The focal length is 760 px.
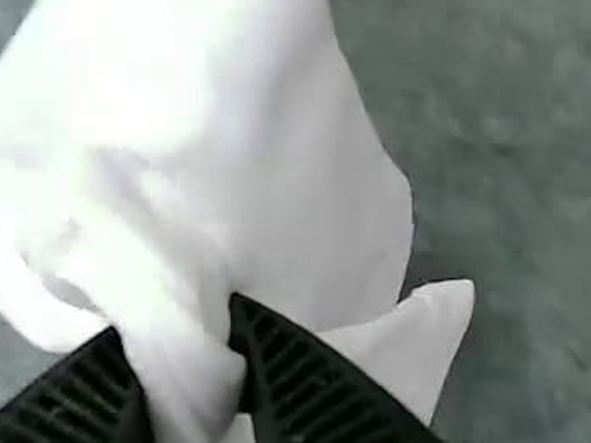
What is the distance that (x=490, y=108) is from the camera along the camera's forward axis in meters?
0.33

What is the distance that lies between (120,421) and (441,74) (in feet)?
0.85

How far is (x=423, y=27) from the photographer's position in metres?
0.33

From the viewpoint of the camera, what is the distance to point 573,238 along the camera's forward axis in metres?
0.32

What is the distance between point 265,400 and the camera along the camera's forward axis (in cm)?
10.4

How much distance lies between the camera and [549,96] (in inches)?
12.96

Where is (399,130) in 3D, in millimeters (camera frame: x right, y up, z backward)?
(44, 38, -325)

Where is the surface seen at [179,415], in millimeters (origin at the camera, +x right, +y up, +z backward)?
(-17, -29, -116)

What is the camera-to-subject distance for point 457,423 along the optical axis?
12.44 inches

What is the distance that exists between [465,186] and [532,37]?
71mm

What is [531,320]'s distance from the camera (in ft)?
1.05

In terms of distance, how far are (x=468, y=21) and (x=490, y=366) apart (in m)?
0.14

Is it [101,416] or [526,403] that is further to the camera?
[526,403]

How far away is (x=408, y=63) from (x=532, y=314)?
115 millimetres

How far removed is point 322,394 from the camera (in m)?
0.10

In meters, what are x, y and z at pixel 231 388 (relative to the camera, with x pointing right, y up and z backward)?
(-0.010, -0.026, -0.118)

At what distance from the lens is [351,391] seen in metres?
0.10

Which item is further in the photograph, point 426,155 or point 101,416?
point 426,155

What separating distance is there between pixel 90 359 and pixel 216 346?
19 mm
